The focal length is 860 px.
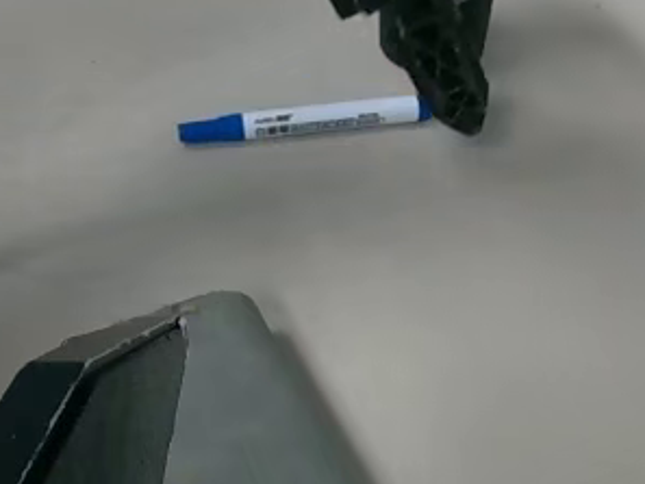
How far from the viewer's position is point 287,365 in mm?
303

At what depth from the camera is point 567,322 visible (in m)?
0.330

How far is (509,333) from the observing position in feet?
1.070

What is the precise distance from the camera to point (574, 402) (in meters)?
0.302

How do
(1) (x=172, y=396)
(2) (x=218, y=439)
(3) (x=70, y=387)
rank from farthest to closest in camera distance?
(2) (x=218, y=439)
(1) (x=172, y=396)
(3) (x=70, y=387)

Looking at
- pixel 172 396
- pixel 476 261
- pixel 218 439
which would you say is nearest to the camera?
pixel 172 396

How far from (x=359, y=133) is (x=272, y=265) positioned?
0.330 ft

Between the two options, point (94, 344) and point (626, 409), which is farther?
point (626, 409)

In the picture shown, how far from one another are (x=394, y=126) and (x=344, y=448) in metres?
0.191

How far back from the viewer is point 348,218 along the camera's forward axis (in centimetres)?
37.3

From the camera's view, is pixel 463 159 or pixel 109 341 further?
pixel 463 159

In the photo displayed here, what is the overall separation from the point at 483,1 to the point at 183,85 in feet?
0.526

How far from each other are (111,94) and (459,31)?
0.183 meters

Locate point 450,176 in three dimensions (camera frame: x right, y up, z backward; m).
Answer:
(0.059, 0.030, -0.395)

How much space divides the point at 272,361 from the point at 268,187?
0.362ft

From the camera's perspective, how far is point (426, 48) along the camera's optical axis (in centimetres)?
38.1

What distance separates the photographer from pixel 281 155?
16.08 inches

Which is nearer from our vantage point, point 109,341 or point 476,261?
point 109,341

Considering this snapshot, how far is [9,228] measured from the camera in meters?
0.373

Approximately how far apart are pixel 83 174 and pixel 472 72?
7.28 inches

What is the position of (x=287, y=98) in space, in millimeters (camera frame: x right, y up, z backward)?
(-18, 73, -443)

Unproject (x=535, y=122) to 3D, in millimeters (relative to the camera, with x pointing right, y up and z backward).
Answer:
(108, 60, -430)

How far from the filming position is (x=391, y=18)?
378 millimetres
